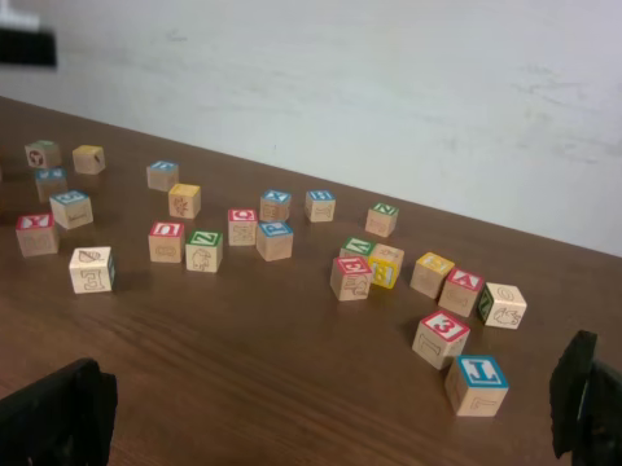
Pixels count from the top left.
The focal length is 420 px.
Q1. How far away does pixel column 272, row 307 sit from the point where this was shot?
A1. Close to 38.4 centimeters.

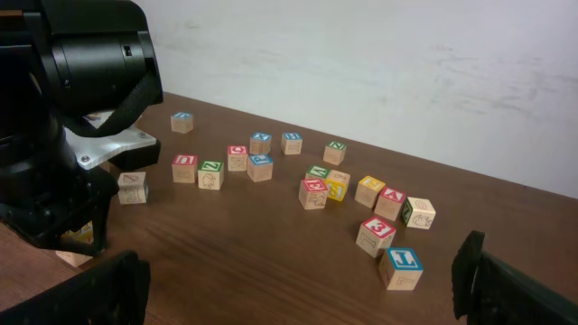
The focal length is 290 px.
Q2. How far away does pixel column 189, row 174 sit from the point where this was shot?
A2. Close to 42.0 centimeters.

